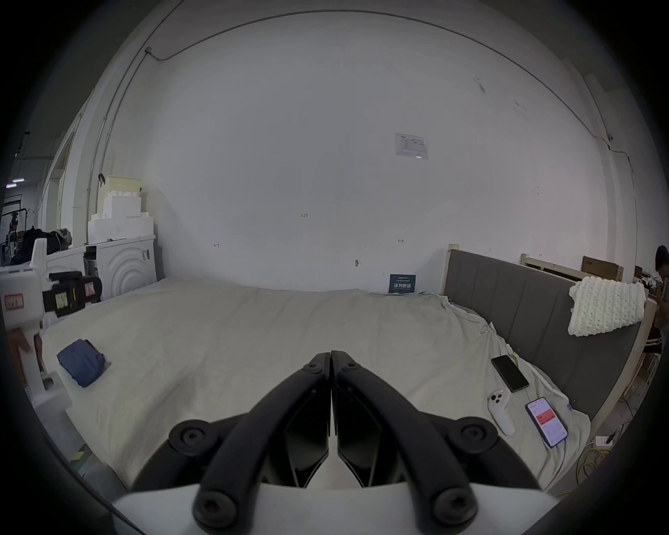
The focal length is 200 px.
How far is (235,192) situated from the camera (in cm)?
116.7

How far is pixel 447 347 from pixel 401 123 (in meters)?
1.315

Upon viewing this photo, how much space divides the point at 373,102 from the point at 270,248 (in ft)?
3.974

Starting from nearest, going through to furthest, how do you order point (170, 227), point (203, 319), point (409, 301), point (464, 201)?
1. point (203, 319)
2. point (409, 301)
3. point (464, 201)
4. point (170, 227)

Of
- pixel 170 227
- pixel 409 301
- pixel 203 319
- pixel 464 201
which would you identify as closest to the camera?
pixel 203 319

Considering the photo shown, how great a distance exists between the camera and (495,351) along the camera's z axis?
489mm

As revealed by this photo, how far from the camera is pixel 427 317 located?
815 millimetres

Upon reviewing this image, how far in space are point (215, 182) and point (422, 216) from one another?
1.429 meters

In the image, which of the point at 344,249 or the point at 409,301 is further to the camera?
the point at 344,249

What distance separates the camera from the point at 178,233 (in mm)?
1230

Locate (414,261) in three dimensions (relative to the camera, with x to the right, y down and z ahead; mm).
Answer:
(512, -45, 1216)

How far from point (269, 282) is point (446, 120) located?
170.2 centimetres

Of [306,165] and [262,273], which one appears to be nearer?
[306,165]

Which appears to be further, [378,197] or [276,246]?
[276,246]

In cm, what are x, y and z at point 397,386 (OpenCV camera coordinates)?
(15.8, 30.2, 43.1)

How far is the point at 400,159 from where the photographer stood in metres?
1.095

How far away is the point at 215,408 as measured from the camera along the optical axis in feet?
1.034

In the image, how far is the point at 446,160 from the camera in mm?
1075

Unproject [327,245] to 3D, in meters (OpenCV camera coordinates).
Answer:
(-0.049, -0.140, 1.216)

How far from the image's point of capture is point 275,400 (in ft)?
0.198

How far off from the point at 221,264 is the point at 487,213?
1956mm

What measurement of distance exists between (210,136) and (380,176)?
4.233 feet

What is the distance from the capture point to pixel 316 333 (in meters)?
0.696
